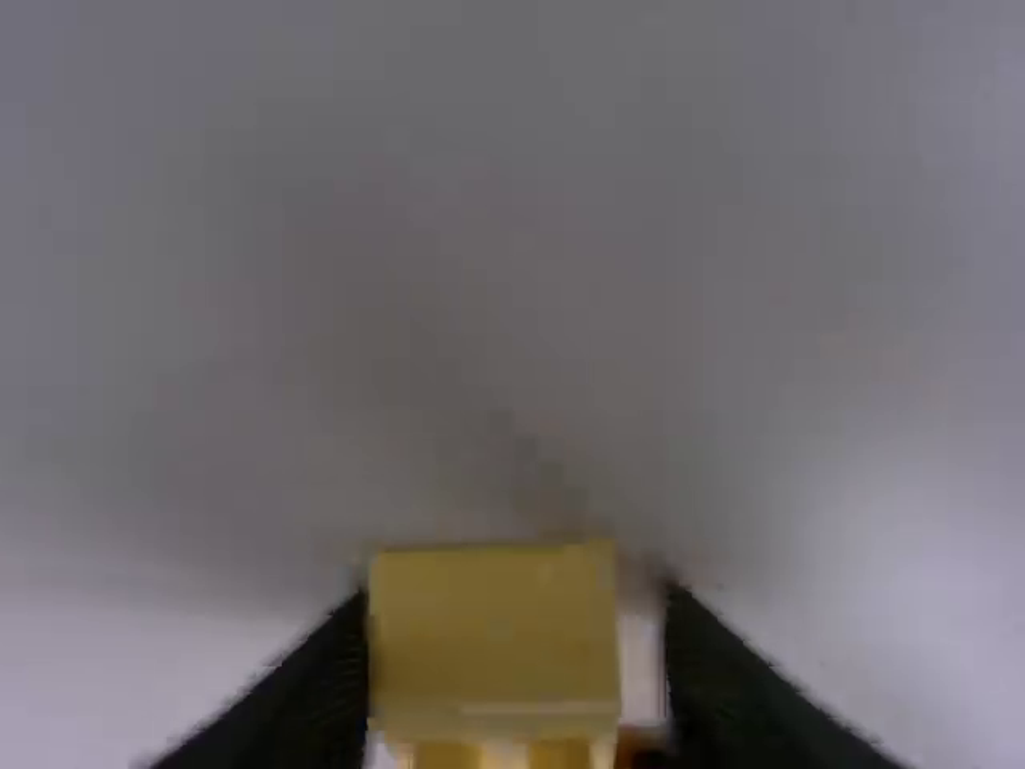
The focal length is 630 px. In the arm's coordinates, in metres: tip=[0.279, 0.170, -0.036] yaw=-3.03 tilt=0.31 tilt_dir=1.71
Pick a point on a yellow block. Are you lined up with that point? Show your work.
Yellow block: pixel (495, 635)
Going straight down, the gripper lands at: (519, 622)
Offset right in the picture ≈ -0.003 m
Offset up in the picture ≈ 0.011 m, ignoring height (the point only appears below the landing spot because of the viewpoint)
Picture right, in the arm's axes = (cos(yaw), sin(yaw)) = (cos(-3.03), sin(-3.03)) = (-0.994, -0.111)
Picture up, in the arm's axes = (-sin(yaw), cos(yaw)) = (0.111, -0.994)
Move = offset right * picture right + offset up * picture up = -0.003 * (-0.994, -0.111) + 0.011 * (0.111, -0.994) = (0.004, -0.011) m
New position = tip + move = (0.279, 0.170) + (0.004, -0.011) = (0.283, 0.159) m
Distance to move = sqrt(0.004^2 + (-0.011)^2) = 0.012 m
Lined up (within 0.02 m)? 0.012 < 0.02, so yes
